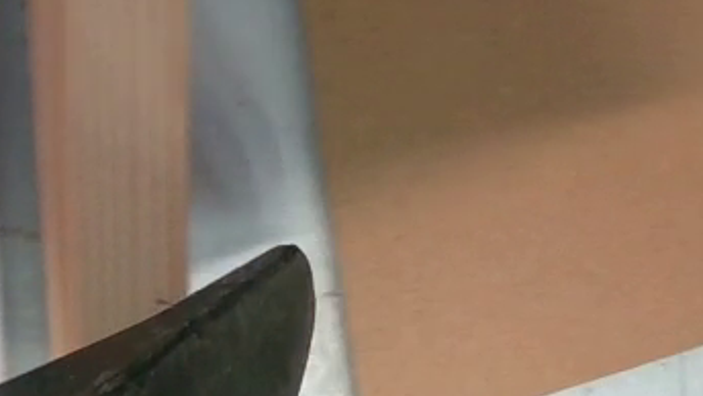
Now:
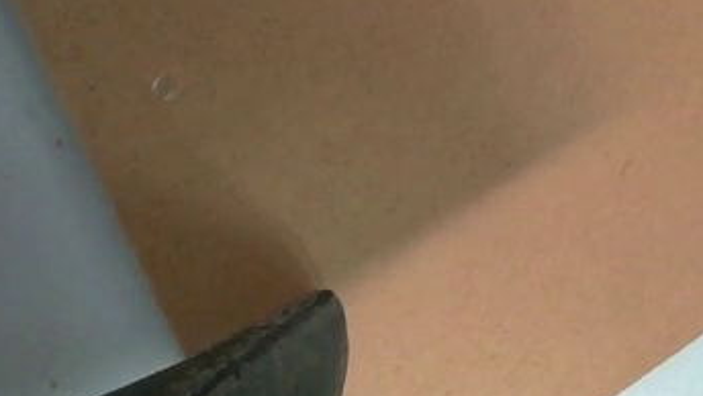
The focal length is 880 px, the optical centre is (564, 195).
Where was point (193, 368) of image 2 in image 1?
on the gripper
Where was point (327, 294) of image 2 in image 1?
on the gripper
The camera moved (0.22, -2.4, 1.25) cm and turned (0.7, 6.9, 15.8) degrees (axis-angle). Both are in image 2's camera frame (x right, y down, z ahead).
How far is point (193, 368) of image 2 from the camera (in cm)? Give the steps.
Same point in image 1: it moves with the camera, so can't triangulate
Depth by eye ≈ 10.2 cm
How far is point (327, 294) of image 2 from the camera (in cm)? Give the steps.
Same point in image 1: it moves with the camera, so can't triangulate
Depth by eye ≈ 14.7 cm
